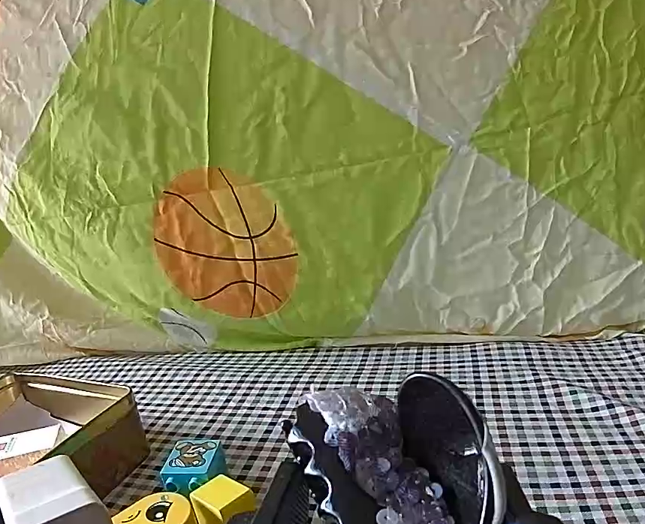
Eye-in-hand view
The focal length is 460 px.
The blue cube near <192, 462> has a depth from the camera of 25.4cm.
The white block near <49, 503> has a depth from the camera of 11.8cm.
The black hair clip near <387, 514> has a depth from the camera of 8.7cm.
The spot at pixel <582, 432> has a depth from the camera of 28.3cm.
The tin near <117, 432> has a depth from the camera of 29.3cm.
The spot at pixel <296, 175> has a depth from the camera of 45.1cm.
